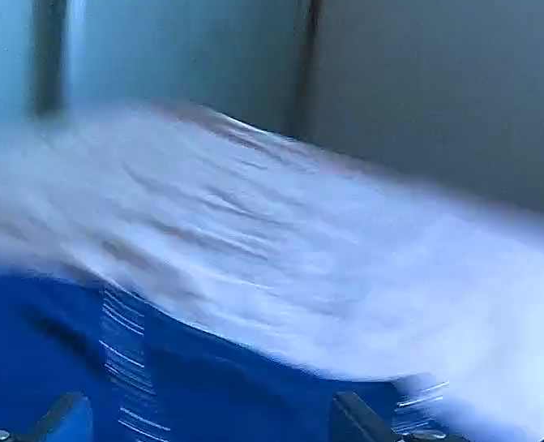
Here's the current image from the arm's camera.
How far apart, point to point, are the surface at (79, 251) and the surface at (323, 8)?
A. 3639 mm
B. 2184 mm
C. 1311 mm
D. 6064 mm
C. 1311 mm
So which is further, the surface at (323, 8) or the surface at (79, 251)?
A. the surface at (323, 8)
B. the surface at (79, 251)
A. the surface at (323, 8)
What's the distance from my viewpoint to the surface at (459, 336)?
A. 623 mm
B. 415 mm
B. 415 mm
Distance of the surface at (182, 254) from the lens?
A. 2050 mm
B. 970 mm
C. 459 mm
C. 459 mm
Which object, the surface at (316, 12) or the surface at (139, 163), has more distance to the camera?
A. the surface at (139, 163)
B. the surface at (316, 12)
B. the surface at (316, 12)
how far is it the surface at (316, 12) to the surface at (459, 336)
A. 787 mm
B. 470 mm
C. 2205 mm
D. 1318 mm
D. 1318 mm
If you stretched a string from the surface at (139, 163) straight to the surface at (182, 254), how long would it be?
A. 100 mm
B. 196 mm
B. 196 mm
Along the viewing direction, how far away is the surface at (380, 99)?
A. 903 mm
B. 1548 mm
B. 1548 mm
